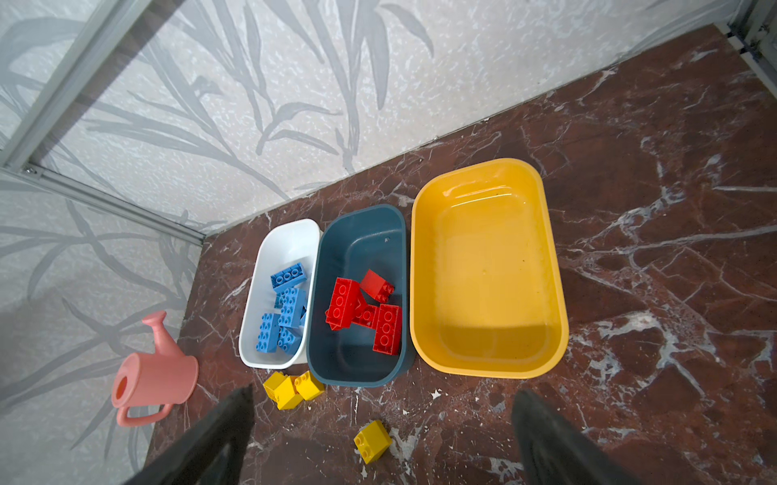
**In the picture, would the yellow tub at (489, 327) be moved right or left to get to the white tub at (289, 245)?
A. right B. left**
B.

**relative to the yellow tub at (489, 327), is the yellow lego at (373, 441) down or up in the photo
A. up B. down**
B.

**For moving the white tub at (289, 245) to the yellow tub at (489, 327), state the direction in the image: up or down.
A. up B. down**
B.

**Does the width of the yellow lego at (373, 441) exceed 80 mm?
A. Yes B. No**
B.

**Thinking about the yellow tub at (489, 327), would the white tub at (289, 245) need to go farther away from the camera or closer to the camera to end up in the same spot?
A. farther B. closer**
B.

